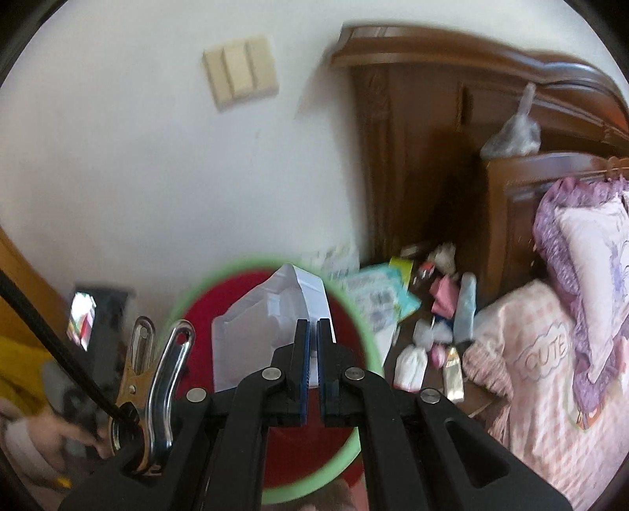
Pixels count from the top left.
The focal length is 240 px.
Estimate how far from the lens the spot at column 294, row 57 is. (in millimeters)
233 mm
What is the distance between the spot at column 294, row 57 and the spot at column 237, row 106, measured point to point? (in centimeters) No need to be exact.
10 cm
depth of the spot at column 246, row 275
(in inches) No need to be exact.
11 in
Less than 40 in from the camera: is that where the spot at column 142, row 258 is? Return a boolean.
true
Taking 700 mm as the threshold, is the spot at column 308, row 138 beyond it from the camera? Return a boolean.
false
